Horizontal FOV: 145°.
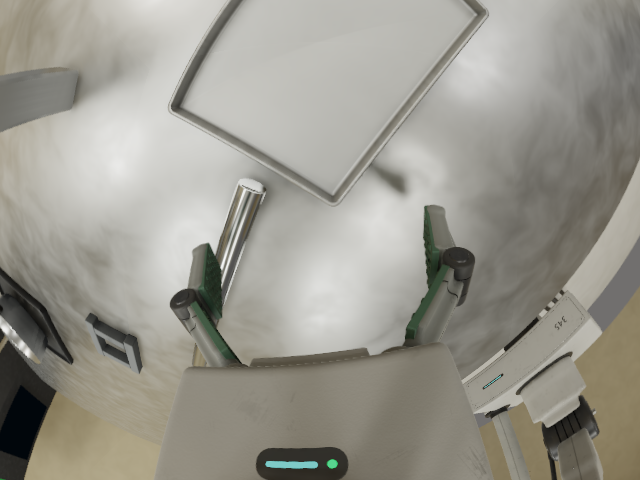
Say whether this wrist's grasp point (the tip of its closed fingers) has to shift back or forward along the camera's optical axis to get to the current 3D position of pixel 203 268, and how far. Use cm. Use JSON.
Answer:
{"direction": "back", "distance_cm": 2.8}

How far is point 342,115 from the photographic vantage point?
0.467ft

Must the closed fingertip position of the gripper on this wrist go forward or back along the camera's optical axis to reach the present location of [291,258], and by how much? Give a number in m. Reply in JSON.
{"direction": "forward", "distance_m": 0.043}

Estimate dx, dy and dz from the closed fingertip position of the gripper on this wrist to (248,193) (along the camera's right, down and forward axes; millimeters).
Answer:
(-42, -29, -7)

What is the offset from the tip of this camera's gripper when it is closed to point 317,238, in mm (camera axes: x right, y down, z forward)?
(1, -1, 34)

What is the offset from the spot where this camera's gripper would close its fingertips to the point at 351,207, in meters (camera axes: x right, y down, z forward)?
(0.025, -0.023, 0.021)

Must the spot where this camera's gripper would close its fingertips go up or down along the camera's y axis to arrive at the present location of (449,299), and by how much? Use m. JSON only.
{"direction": "down", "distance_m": 0.024}

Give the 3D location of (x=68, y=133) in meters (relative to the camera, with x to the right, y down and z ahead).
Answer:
(-0.222, -0.094, 0.128)

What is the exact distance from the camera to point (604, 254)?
141.0cm

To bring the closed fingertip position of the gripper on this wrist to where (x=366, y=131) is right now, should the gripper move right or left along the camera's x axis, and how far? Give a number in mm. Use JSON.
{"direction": "right", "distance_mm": 32}

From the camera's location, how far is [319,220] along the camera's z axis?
0.604 ft

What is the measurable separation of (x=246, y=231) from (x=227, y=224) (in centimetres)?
1.4

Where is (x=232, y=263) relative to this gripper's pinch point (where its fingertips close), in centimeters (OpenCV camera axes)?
(-6.3, 1.8, 2.3)

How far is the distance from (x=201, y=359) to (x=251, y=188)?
0.736ft

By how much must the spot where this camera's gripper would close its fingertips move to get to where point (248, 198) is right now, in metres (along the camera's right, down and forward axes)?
(-0.043, -0.026, -0.006)

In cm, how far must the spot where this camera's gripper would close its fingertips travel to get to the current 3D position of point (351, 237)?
4.3

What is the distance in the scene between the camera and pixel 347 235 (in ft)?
0.628

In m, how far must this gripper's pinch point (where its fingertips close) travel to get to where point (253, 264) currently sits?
0.073

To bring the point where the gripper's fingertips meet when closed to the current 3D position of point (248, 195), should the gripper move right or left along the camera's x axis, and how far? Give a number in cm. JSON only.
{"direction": "left", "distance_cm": 4.2}
